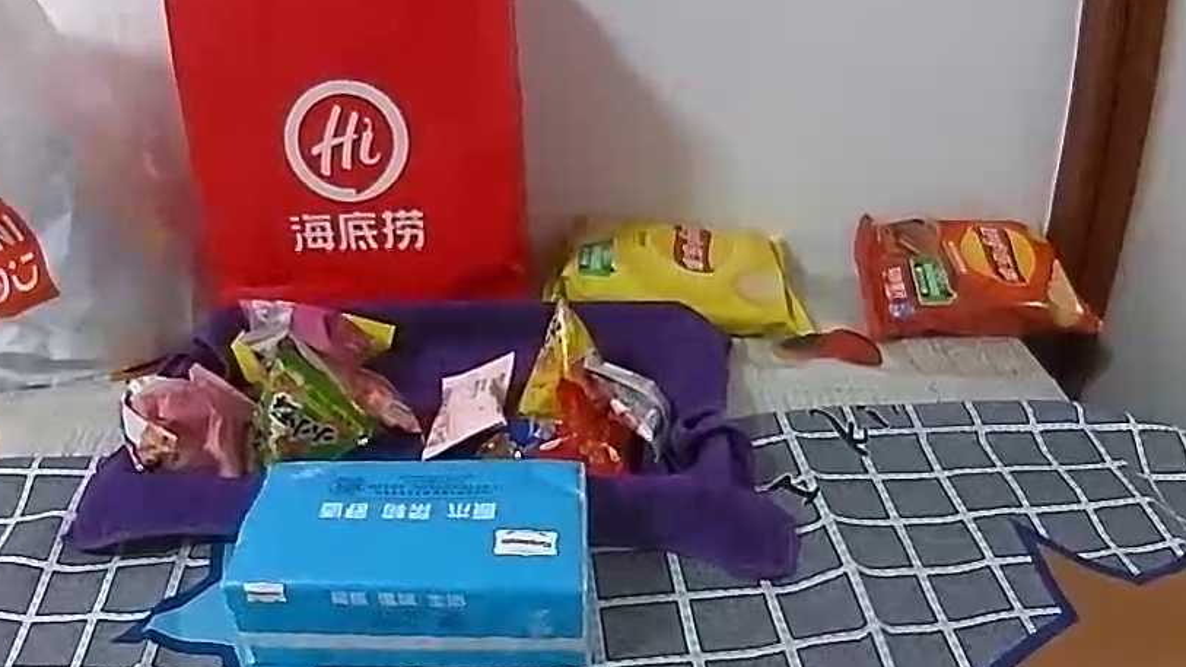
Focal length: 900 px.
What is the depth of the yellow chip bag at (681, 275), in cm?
65.5
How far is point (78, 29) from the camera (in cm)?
57.8
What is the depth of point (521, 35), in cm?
61.8
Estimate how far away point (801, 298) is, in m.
0.696
